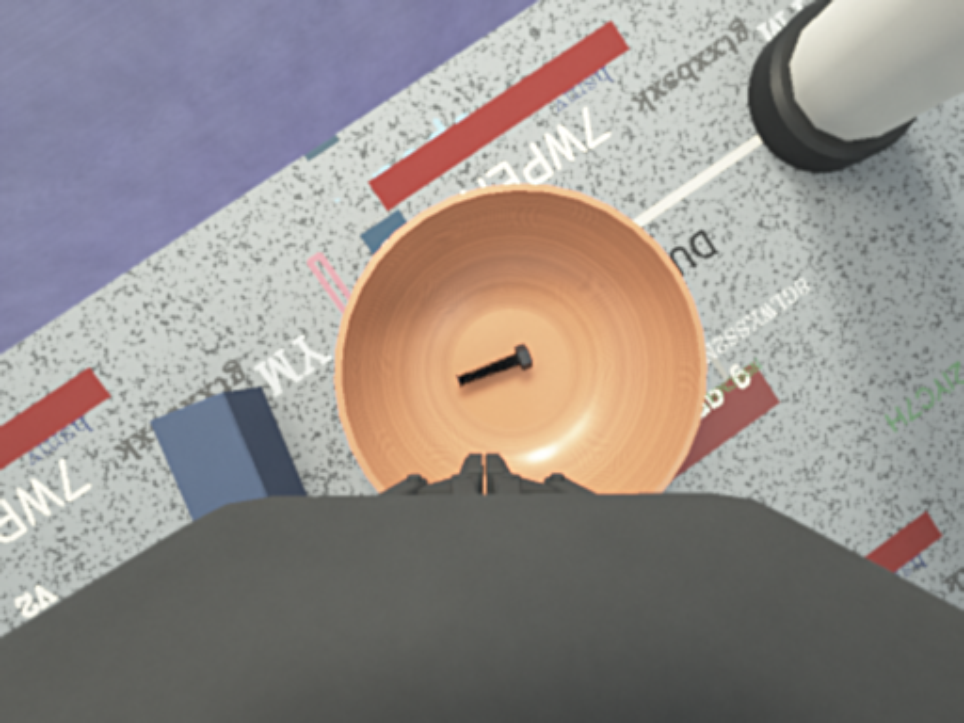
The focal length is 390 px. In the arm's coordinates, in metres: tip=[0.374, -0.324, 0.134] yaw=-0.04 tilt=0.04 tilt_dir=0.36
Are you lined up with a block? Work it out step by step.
Block: at (226, 450)
Spot straight below the gripper: (477, 449)
Offset right in the picture ~ -0.117 m
Offset up in the picture ~ 0.008 m
Picture right, in the arm's axes = (cos(yaw), sin(yaw)) = (cos(-0.04), sin(-0.04)) = (0.999, -0.040)
Picture up, in the arm's axes = (-sin(yaw), cos(yaw)) = (0.040, 0.999)
Move = offset right * picture right + offset up * picture up = -0.117 * (0.999, -0.040) + 0.008 * (0.040, 0.999) = (-0.117, 0.013) m
New position = tip + move = (0.374, -0.324) + (-0.117, 0.013) = (0.257, -0.311) m
Distance to move = sqrt((-0.117)**2 + 0.013**2) = 0.118 m
Lined up (within 0.02 m)? 0.118 >= 0.02, so no
